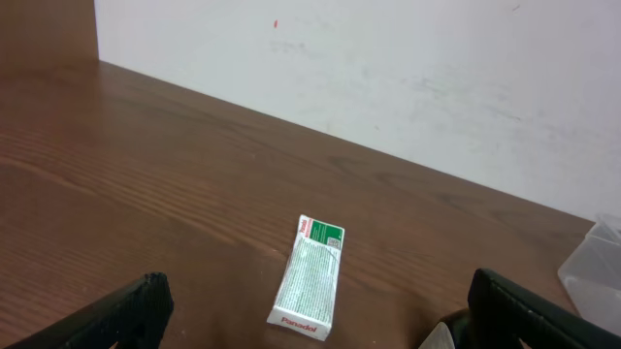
(1) Work out how the tool tip must move in its own frame to touch the green-and-white box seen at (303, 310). Measure in centimetres. A rough figure will do.
Solution: 1 to the left, 14 down and 11 forward
